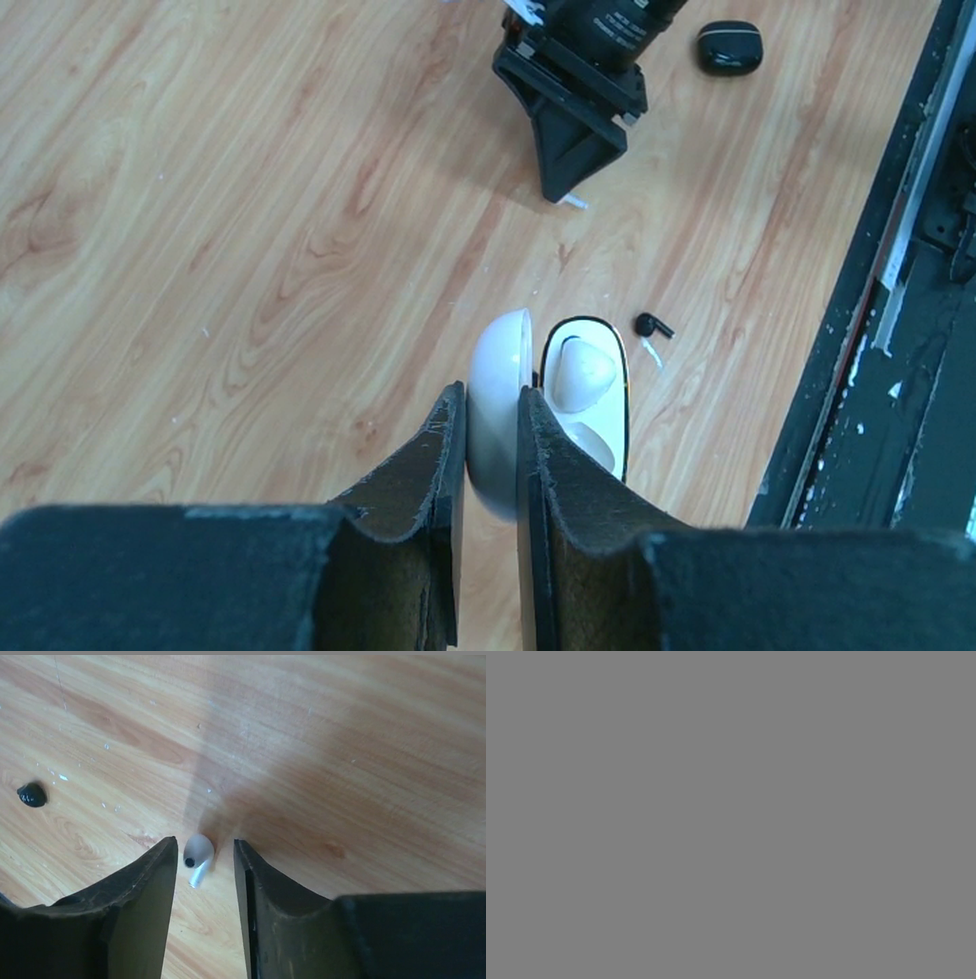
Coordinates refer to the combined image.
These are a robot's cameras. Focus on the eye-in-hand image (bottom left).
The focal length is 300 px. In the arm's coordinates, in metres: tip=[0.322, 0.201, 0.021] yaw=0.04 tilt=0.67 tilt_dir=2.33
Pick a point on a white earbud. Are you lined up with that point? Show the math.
White earbud: at (197, 855)
Going straight down, the gripper lands at: (216, 837)
Gap right in the image ≈ -0.008 m
Gap up in the image ≈ -0.010 m
Image right, in the arm's axes = (cos(yaw), sin(yaw)) = (cos(0.04), sin(0.04)) = (0.999, 0.040)
Image up, in the arm's axes = (-sin(yaw), cos(yaw)) = (-0.040, 0.999)
Move = gap right · image right + gap up · image up = -0.008 · (0.999, 0.040) + (-0.010) · (-0.040, 0.999) = (-0.008, -0.010) m
Target = tip + move = (0.322, 0.201) + (-0.008, -0.010) = (0.314, 0.191) m
Length of the move = √((-0.008)² + (-0.010)²) = 0.013 m
Lined up (within 0.02 m)? 0.013 < 0.02, so yes
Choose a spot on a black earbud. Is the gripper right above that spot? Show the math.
Black earbud: at (32, 793)
Going straight down, the gripper lands at: (216, 837)
Gap right in the image ≈ -0.147 m
Gap up in the image ≈ 0.003 m
Image right, in the arm's axes = (cos(yaw), sin(yaw)) = (cos(0.04), sin(0.04)) = (0.999, 0.040)
Image up, in the arm's axes = (-sin(yaw), cos(yaw)) = (-0.040, 0.999)
Move = gap right · image right + gap up · image up = -0.147 · (0.999, 0.040) + 0.003 · (-0.040, 0.999) = (-0.147, -0.003) m
Target = tip + move = (0.322, 0.201) + (-0.147, -0.003) = (0.175, 0.198) m
Length of the move = √((-0.147)² + (-0.003)²) = 0.147 m
Lined up (within 0.02 m)? 0.147 ≥ 0.02, so no
